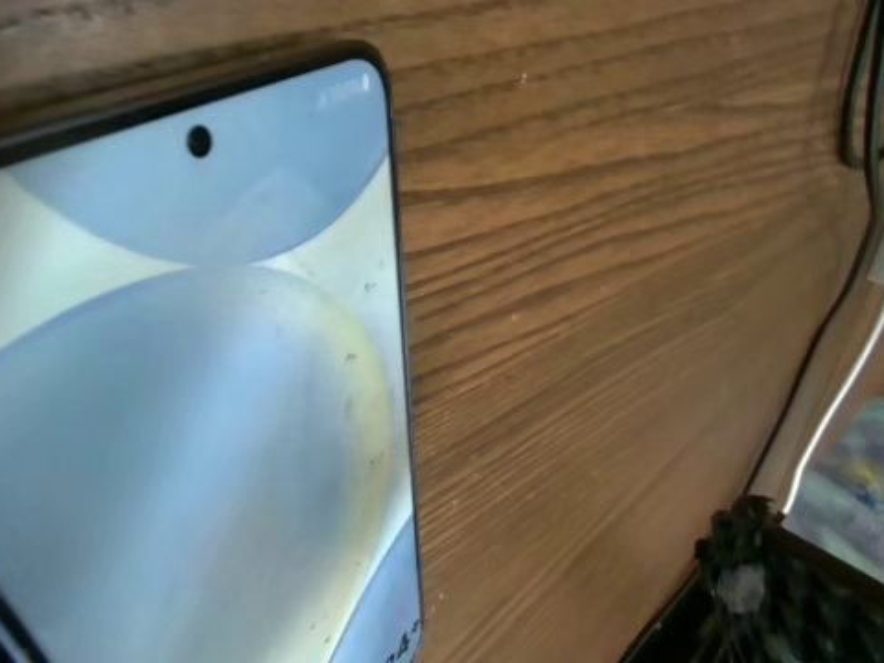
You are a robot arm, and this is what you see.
**Question:** Is the gripper currently to the right of the phone located at [105, 343], so that it must move left?
**Answer:** Yep.

